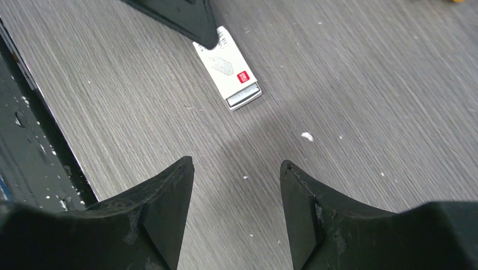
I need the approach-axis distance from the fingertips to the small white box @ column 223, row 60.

92mm

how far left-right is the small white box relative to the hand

11mm left

